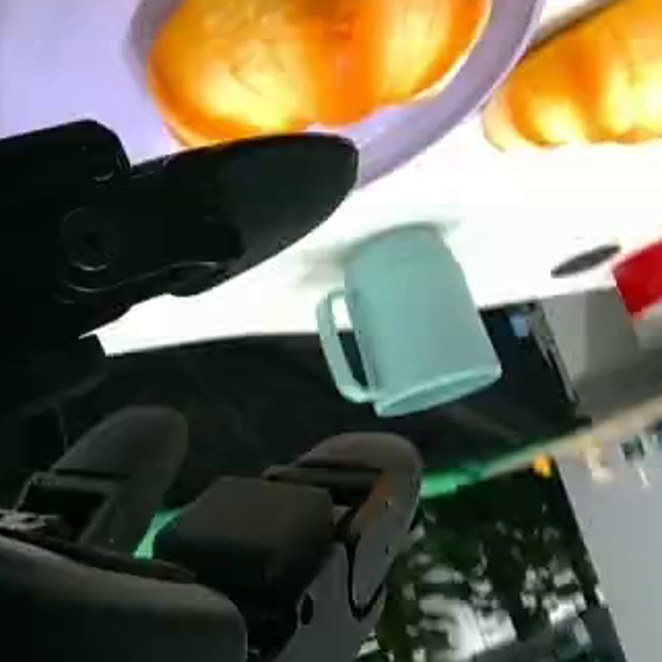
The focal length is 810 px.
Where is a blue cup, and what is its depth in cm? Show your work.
Position in the image: (423, 345)
Opposite edges: (325, 354), (471, 295)
Apparent size = √((471 - 325)² + (354 - 295)²) = 157 px
Physical size ≈ 9.4 cm
Distance from the camera = focal length · physical size / apparent size = 810 · 9.4 / 157 = 48.5 cm
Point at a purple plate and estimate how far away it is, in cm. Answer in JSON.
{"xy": [44, 25], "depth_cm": 22.6}
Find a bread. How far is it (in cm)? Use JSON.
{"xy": [333, 15], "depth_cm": 20.2}
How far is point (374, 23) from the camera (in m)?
0.206
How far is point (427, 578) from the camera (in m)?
4.347
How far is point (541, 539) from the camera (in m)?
4.145
